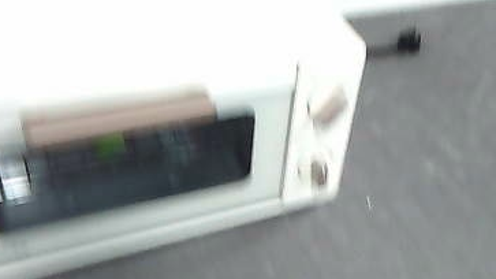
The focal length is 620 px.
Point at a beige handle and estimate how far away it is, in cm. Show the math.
Pixel: (47, 130)
Edge pixels: (23, 133), (214, 106)
Apparent span = √((214 − 23)² + (133 − 106)²) = 193 px
Physical span ≈ 13.3 cm
Distance from the camera = focal length × physical span / apparent span = 620 × 13.3 / 193 = 42.7 cm
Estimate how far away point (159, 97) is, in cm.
46.5
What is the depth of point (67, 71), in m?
0.452
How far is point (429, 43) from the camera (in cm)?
94.5
